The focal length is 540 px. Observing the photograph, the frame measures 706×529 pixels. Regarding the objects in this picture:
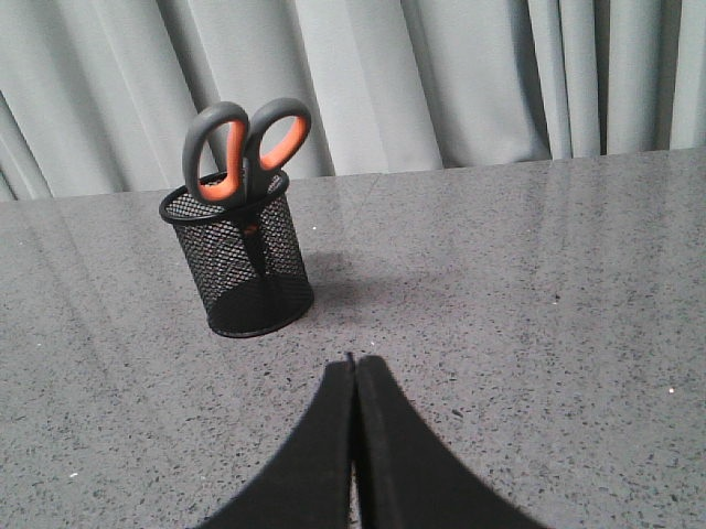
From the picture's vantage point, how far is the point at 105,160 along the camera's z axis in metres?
0.744

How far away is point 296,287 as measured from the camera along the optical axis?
0.388 meters

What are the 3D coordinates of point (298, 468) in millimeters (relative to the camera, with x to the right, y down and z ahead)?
(-8, 29, 73)

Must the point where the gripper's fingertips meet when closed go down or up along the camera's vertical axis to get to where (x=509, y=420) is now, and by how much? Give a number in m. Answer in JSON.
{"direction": "down", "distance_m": 0.053}

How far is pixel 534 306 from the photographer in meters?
0.352

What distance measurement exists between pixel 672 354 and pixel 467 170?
0.326 metres

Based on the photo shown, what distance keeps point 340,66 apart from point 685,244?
0.375m

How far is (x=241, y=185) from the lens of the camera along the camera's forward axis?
321 millimetres

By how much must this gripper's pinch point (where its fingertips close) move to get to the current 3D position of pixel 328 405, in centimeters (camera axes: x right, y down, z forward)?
(-0.6, -0.6, -2.6)

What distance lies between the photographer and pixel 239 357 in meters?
0.363

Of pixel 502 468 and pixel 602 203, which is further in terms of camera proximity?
pixel 602 203

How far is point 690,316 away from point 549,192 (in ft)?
0.664

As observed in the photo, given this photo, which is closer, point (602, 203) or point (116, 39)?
point (602, 203)

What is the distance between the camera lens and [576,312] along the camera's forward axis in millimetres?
340

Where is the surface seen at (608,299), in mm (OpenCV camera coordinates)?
(159, 29, 345)

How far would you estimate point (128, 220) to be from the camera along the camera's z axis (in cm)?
63.7

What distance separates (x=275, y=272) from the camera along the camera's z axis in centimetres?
37.0

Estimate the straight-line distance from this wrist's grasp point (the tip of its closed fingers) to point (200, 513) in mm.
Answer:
186

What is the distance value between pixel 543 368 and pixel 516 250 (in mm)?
135

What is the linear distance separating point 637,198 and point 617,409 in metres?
0.247

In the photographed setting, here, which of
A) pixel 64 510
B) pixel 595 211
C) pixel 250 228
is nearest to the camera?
pixel 64 510

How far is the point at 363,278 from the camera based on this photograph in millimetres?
425

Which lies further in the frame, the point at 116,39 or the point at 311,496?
the point at 116,39

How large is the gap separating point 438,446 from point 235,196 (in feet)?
0.874

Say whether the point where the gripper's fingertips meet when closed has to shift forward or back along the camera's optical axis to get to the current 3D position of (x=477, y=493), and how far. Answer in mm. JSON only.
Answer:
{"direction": "back", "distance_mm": 51}

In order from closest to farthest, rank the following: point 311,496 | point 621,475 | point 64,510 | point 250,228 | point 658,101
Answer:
point 311,496 < point 621,475 < point 64,510 < point 250,228 < point 658,101

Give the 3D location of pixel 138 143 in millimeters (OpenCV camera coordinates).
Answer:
(-292, -146, 725)
